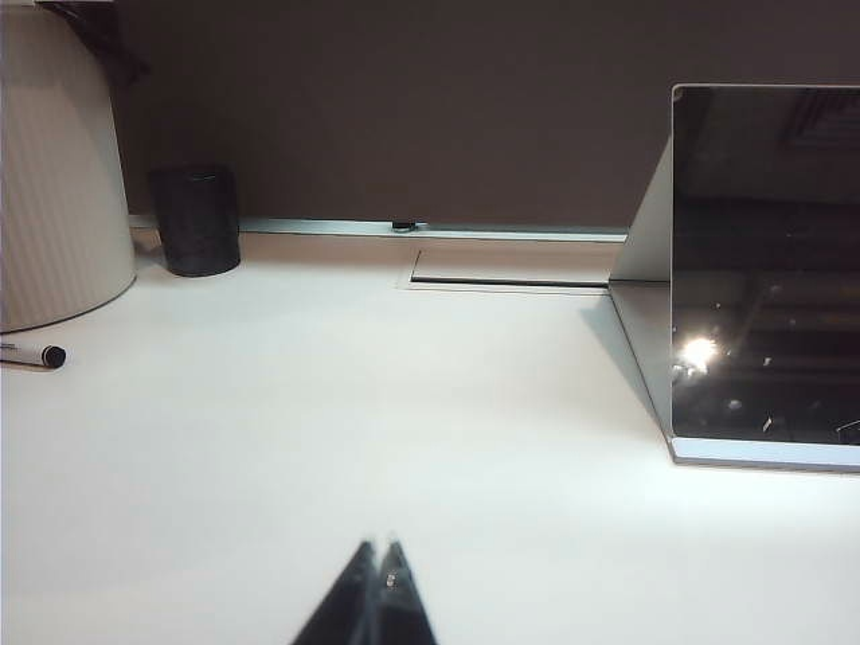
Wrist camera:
In the pointing direction, the distance still to close between the jaws and the white ribbed container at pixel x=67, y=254 is 32.1 cm.
Measured from the fingertips, the pen at pixel x=49, y=356 is 36.5 cm away.
The side offset from the fingertips to the white ribbed container works out to 31.3 cm to the left.
